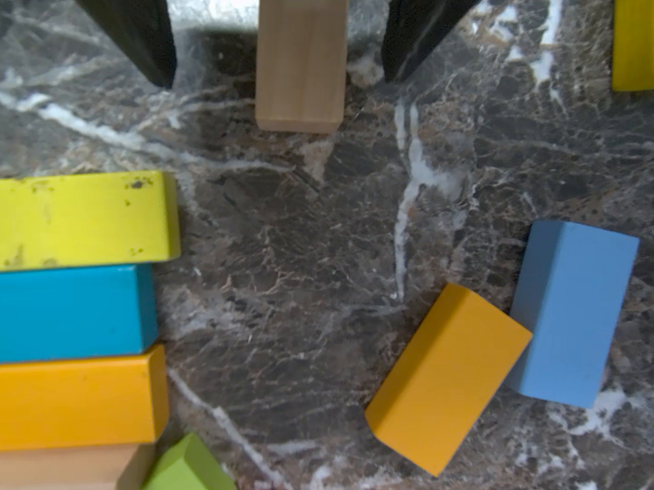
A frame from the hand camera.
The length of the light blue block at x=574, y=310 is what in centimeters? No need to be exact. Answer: 6 cm
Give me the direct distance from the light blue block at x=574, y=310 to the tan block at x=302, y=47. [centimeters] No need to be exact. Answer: 13 cm
